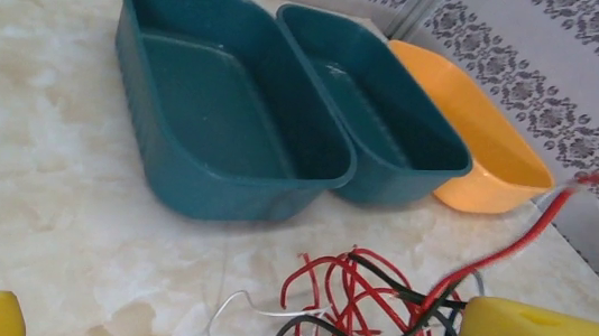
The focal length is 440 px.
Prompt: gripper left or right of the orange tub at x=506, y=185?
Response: Left.

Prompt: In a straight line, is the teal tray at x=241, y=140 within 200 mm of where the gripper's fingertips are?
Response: No.

